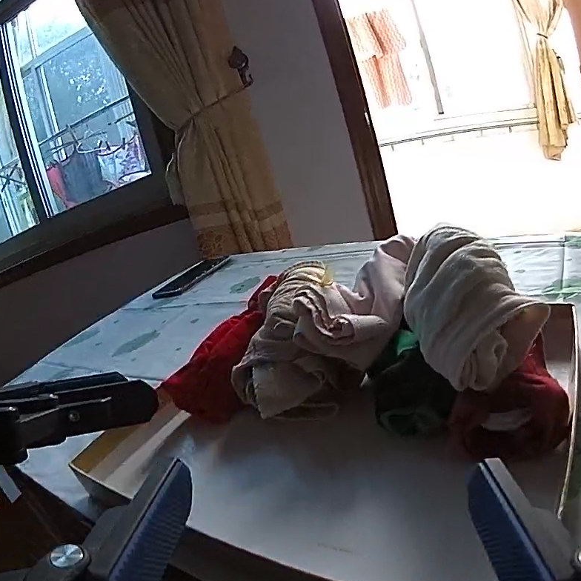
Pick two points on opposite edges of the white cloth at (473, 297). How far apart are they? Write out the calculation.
Actual size ≈ 6.6 cm
Opposite edges: (420, 348), (506, 267)
Size in the image = √((506 − 420)² + (348 − 267)²) = 118 px
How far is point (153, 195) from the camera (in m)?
1.278
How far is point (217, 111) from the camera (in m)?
1.080
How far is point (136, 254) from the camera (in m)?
1.302
